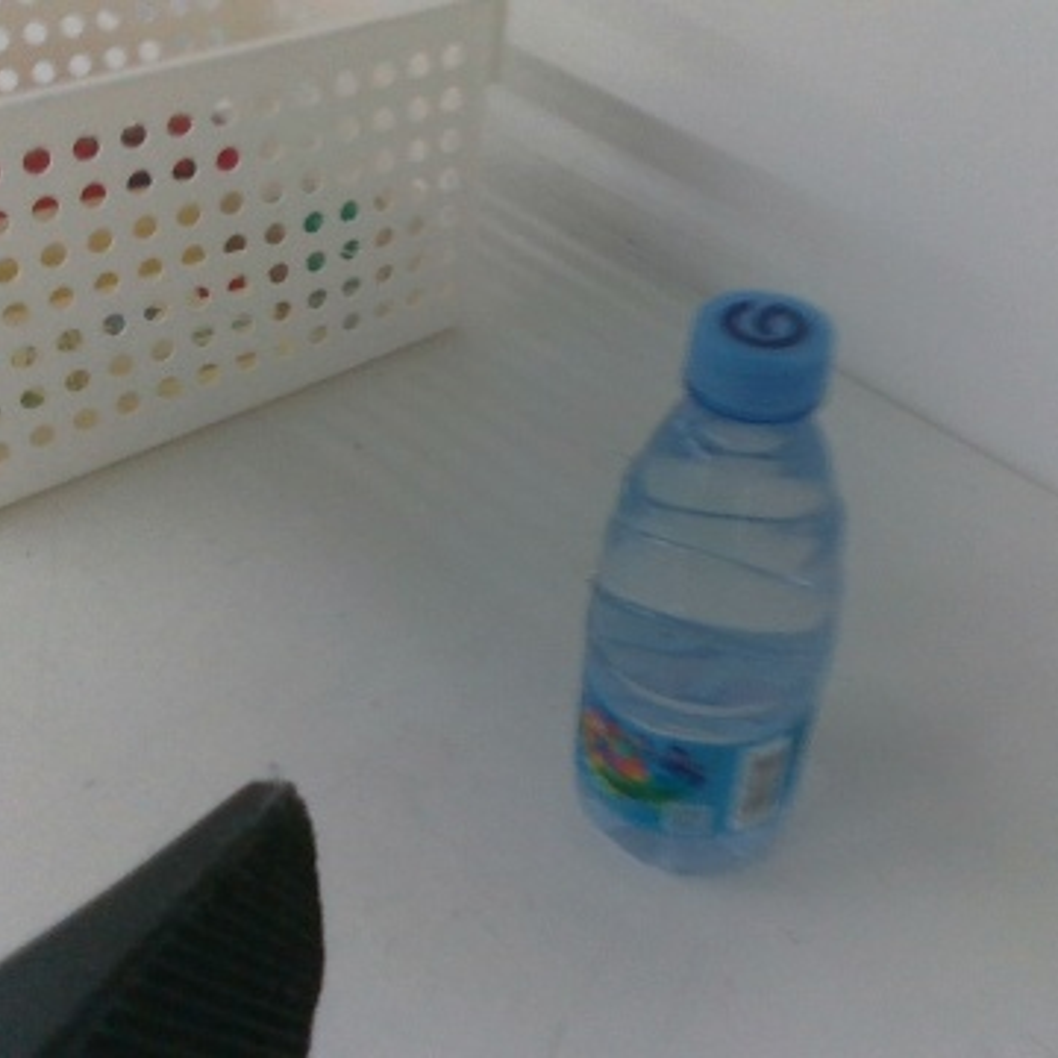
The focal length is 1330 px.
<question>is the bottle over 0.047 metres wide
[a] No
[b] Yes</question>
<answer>b</answer>
